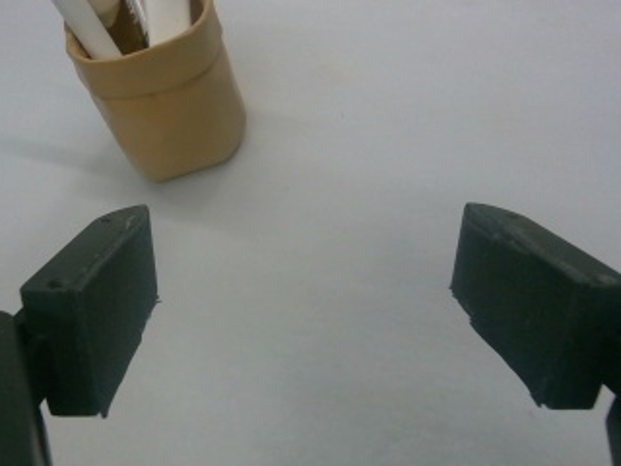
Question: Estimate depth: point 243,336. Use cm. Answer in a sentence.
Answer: Point 243,336 lies at roughly 17.4 centimeters from the camera.

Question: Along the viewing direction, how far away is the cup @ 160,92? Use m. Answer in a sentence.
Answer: The cup @ 160,92 has a depth from the camera of 0.173 meters.

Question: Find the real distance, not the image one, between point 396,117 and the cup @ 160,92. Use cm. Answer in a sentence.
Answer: In the real scene, point 396,117 and the cup @ 160,92 are separated by 12.9 centimeters, point to point.

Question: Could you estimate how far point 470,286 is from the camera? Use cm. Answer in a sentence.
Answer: The camera sees point 470,286 at a depth of 9.8 centimeters.

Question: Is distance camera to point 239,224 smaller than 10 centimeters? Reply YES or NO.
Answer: NO

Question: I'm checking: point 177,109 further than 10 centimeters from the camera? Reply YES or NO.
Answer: YES

